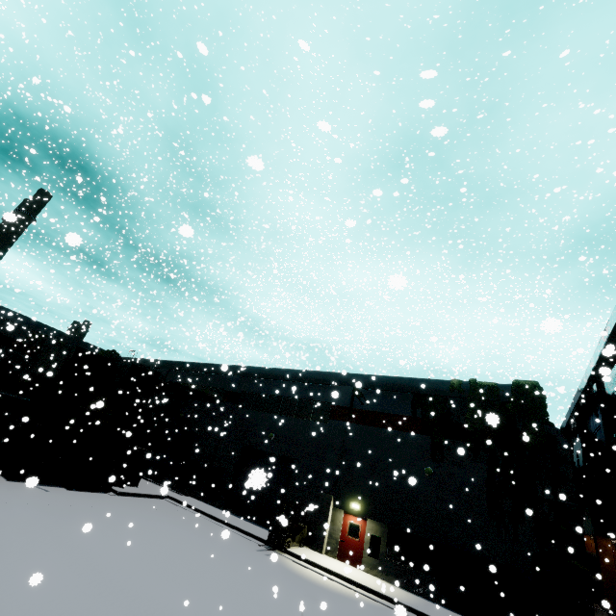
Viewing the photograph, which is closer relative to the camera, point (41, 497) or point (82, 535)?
point (82, 535)

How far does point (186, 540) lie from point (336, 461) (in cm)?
940

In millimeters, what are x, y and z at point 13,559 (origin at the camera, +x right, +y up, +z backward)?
(-8622, -7380, -9031)

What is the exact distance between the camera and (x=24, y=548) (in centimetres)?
987

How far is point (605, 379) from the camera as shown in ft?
12.7

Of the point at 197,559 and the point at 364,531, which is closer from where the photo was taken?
the point at 197,559

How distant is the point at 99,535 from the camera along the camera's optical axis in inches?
492

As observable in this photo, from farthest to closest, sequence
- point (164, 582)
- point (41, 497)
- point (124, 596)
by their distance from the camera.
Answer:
point (41, 497) > point (164, 582) > point (124, 596)

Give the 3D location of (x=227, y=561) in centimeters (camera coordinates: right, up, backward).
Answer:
(-352, -1112, -1350)

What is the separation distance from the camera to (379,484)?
18344 millimetres

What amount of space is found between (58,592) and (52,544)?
3522 mm

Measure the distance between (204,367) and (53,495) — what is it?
15.8 metres

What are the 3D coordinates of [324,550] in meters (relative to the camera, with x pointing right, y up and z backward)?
(0.98, -14.11, -17.95)

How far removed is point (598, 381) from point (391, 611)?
2245 centimetres

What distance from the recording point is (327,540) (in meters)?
18.2

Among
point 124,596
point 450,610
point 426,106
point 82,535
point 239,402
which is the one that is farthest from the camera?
point 239,402

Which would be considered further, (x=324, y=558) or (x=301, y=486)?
(x=301, y=486)

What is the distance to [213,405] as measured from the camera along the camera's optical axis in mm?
28188

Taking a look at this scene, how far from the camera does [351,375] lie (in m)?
22.7

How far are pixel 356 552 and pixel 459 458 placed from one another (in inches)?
307

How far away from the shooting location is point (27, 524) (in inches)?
462

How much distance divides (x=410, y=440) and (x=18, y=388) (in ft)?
98.8

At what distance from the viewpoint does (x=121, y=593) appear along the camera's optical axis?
8.82 metres
